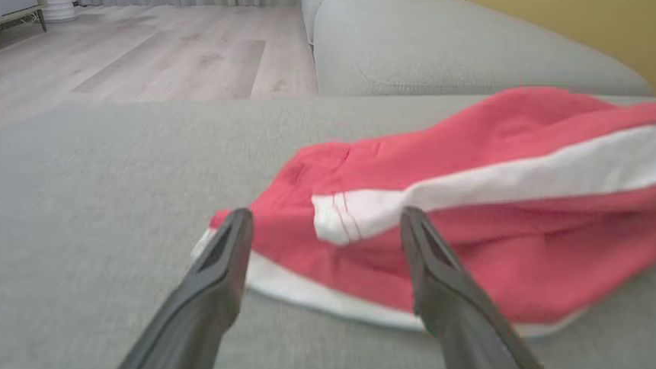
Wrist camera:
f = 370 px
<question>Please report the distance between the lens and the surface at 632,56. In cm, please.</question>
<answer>~74.4 cm</answer>
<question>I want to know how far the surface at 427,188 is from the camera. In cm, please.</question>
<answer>~17.2 cm</answer>
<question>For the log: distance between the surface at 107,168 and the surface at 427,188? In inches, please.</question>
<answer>~9.2 in</answer>
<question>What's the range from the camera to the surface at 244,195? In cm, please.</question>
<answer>~24.2 cm</answer>
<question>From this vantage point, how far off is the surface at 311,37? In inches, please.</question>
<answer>~66.6 in</answer>
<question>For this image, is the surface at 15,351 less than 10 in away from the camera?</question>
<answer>yes</answer>
